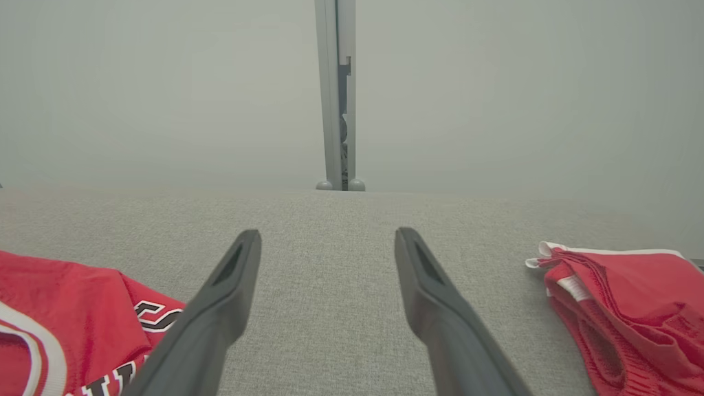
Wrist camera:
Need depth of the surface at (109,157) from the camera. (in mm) About 795 mm.
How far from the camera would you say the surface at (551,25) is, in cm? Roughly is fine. I'd say 61 cm.
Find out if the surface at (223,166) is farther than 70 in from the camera No.
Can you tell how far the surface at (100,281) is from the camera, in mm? Around 227 mm.
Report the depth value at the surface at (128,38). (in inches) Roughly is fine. 26 in from the camera.
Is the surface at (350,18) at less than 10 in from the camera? No.
